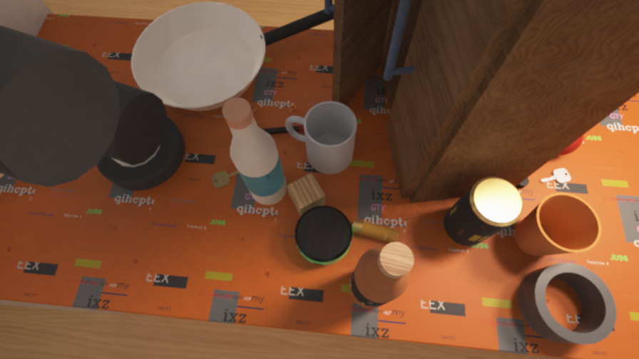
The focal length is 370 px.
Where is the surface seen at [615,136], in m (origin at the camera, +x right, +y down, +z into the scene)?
(0.505, -0.074, 0.625)

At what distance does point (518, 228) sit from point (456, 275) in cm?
11.9

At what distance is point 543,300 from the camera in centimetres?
48.2

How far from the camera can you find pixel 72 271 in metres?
0.557

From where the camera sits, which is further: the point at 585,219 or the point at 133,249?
the point at 133,249

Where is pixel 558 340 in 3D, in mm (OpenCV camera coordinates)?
(317, 215, 488)

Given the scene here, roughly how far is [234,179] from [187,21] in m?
0.345

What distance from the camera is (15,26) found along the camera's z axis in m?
0.690

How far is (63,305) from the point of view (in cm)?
53.9

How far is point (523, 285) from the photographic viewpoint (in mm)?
522

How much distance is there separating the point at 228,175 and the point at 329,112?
7.75 inches

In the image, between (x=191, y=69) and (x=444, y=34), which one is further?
(x=191, y=69)

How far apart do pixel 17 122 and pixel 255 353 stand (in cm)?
99.7

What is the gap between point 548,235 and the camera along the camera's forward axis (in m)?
0.559

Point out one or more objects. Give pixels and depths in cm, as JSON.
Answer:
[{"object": "pan", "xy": [206, 53], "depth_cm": 70.6}, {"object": "cup", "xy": [560, 226], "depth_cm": 53.9}, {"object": "battery", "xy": [375, 231], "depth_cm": 55.0}, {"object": "can", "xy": [323, 235], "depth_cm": 53.4}]

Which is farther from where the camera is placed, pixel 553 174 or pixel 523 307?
pixel 553 174

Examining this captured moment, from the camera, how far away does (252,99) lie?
2.195 feet

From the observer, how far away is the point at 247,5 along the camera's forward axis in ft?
5.246
